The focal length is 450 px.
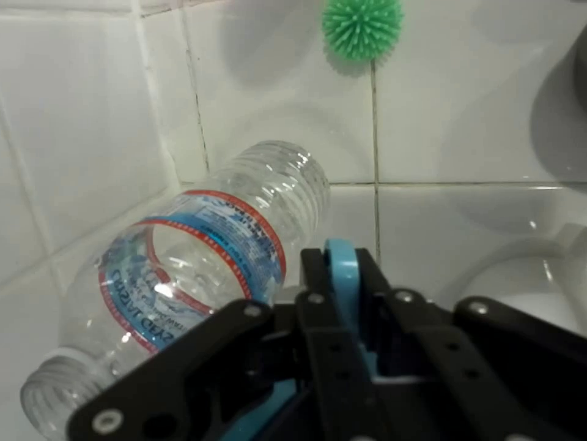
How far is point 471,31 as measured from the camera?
0.746 ft

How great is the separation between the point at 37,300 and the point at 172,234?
10.4cm

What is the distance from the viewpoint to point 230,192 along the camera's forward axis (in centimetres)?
20.1

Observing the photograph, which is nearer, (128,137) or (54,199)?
(54,199)

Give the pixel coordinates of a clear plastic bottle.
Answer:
(249, 239)

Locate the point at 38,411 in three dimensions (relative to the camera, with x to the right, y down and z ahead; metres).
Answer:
(-0.071, 0.053, 0.119)

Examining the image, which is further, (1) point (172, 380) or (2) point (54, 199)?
(2) point (54, 199)

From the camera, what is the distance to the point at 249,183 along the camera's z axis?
0.700 feet

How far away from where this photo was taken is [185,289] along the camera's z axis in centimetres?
15.1

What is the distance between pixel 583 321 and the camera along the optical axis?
19.6 cm

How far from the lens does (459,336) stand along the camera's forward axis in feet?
0.345

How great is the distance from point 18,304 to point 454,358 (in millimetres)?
196

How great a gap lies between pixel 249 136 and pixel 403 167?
0.096 meters

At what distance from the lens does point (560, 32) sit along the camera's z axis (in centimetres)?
21.7

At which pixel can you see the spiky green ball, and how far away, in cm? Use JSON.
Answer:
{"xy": [362, 27], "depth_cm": 21.6}

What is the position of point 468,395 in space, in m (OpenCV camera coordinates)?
(0.031, 0.032, 0.084)

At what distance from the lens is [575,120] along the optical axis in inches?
8.97

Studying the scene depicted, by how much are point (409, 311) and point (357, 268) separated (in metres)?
0.034

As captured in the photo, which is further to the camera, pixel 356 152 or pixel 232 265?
pixel 356 152
